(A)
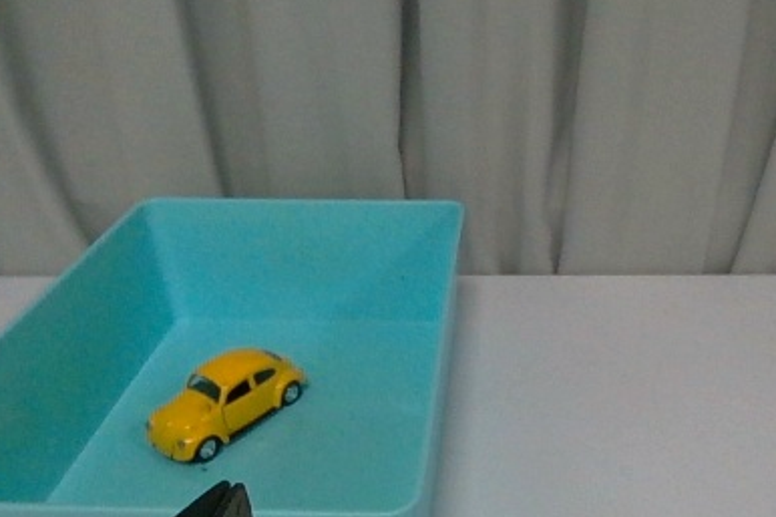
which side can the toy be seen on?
left
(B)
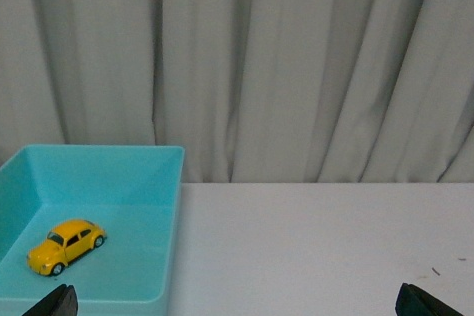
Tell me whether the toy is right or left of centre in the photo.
left
